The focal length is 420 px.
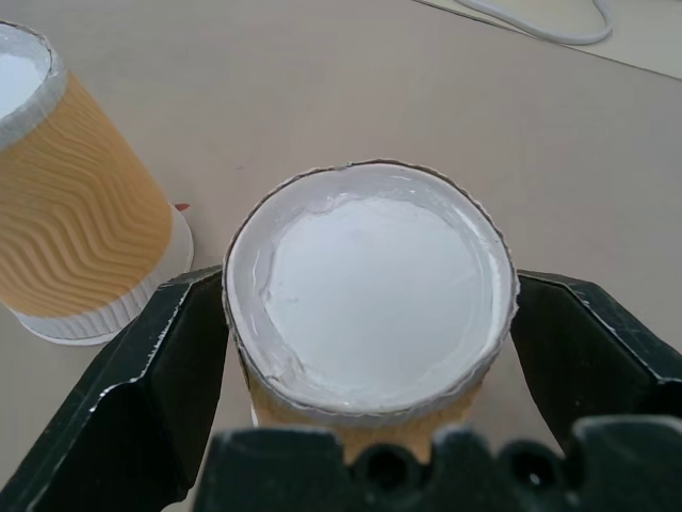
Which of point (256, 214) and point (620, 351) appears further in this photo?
point (256, 214)

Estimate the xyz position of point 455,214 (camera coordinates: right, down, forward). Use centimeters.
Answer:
(2.4, -0.8, 8.4)

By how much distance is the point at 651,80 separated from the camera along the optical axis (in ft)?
0.78

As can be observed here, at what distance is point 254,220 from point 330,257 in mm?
17

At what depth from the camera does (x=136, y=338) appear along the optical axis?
0.07 metres

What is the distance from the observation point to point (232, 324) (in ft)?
0.24

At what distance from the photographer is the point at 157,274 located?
0.509ft

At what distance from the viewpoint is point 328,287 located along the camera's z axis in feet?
0.25

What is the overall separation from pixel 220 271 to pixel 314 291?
0.090 ft

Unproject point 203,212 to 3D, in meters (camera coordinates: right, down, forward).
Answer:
(-0.057, -0.018, 0.181)

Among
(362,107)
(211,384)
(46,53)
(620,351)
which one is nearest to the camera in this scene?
(620,351)

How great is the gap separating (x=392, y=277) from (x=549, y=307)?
0.03 m

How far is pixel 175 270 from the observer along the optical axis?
0.16 m

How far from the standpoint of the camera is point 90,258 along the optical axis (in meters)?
0.13

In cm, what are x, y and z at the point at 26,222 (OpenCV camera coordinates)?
(-8.3, -0.9, 11.1)

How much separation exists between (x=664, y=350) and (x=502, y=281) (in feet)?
0.08

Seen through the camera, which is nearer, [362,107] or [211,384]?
[211,384]

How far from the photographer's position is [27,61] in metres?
0.11

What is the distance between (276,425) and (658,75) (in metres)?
0.29

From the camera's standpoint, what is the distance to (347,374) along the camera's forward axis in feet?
0.22

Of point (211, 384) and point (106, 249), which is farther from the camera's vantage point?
point (106, 249)

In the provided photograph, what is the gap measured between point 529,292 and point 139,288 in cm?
12.8

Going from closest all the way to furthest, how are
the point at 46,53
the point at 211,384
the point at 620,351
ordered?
the point at 620,351, the point at 211,384, the point at 46,53
